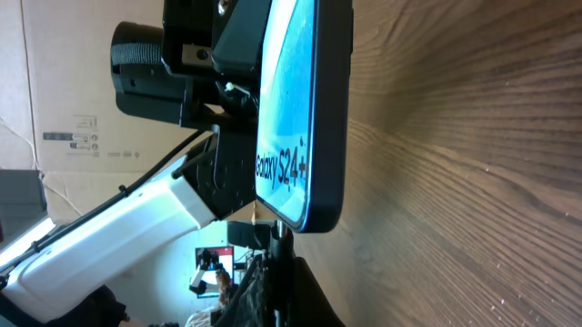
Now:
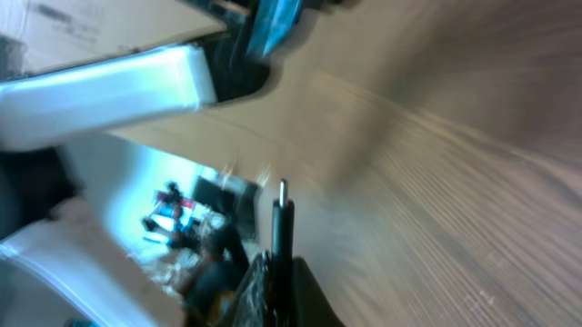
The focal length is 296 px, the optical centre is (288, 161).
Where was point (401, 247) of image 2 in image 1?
[420, 262]
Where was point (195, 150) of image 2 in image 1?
hidden
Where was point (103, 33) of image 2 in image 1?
[102, 137]
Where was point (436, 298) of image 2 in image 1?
[462, 305]
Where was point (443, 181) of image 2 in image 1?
[434, 197]
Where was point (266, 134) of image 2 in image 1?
hidden
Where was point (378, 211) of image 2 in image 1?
[392, 231]
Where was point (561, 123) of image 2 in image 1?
[504, 137]
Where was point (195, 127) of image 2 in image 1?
hidden
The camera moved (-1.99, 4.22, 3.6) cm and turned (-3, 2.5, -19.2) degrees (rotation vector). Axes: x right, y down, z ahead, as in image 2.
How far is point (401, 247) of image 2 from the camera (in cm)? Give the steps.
Match in image 1: (420, 262)
Lens distortion: small
Without the rotation = (420, 262) rotated by (3, -2.5, 19.2) degrees = (366, 278)
Parallax in x = 366 - 401 = -35 px
Pixels from centre = 366 - 288 = 78 px
Depth = (focal length × move right - pixels from centre × move ahead) / parallax = (296 × (-1.99) - 78 × 3.6) / (-35) = (-589.04 - 280.8) / (-35) = -869.84 / (-35) = 24.9 cm
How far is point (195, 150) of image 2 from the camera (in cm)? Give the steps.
Match in image 1: hidden, so can't triangulate
Depth ≈ 81.0 cm
